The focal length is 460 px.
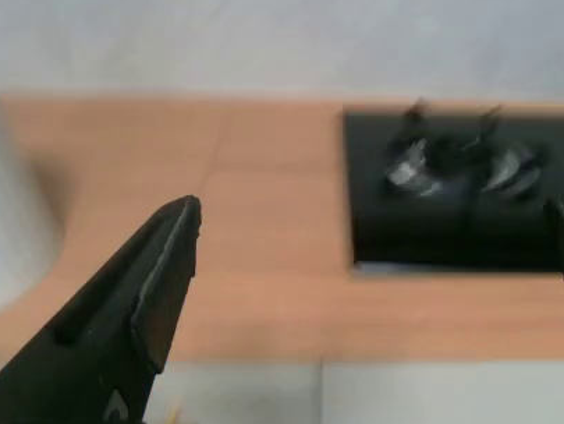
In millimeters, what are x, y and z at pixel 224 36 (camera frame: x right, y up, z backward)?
(-103, 324, -869)

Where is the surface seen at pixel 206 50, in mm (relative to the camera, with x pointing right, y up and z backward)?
(-138, 303, -887)

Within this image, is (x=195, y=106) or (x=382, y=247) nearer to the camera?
(x=382, y=247)

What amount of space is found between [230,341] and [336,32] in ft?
2.069

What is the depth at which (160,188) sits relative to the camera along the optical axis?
25.27 inches

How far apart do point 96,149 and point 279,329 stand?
0.445 m

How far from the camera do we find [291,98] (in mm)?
876

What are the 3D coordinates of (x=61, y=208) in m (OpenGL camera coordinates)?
(-0.272, 0.004, -0.609)

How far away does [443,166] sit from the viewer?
0.647m

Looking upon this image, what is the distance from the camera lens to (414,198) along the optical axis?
1.981 ft

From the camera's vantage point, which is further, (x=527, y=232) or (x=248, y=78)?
(x=248, y=78)

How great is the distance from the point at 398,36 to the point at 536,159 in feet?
1.149

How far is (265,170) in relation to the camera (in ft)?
2.208

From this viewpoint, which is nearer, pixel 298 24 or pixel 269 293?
pixel 269 293

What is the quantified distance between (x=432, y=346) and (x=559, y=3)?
724 millimetres

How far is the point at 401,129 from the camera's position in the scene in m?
0.756

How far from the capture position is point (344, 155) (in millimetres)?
695

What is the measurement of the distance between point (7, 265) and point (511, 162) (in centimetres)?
65.0

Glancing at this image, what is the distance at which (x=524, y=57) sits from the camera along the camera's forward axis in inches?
33.49

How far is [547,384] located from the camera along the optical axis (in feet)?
1.538

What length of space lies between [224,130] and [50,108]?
0.311 meters
